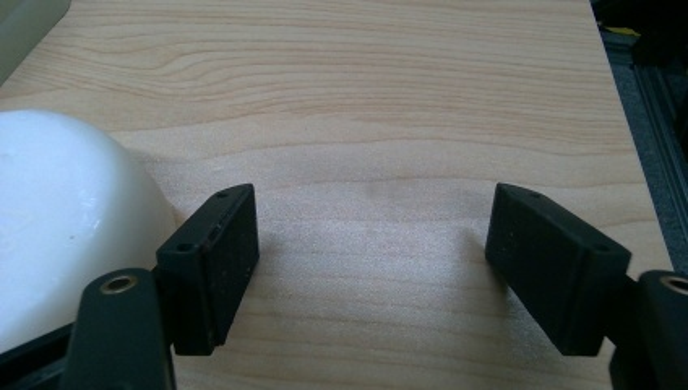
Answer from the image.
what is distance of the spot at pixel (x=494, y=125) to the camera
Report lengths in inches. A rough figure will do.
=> 5in.
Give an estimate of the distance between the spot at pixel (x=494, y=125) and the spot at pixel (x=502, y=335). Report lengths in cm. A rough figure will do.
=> 7cm.
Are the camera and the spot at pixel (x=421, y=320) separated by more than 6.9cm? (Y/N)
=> Y.
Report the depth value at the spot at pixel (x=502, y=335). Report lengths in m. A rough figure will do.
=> 0.10m.
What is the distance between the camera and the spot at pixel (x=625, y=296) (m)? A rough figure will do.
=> 0.06m.
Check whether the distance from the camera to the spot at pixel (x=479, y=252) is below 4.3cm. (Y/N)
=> N.
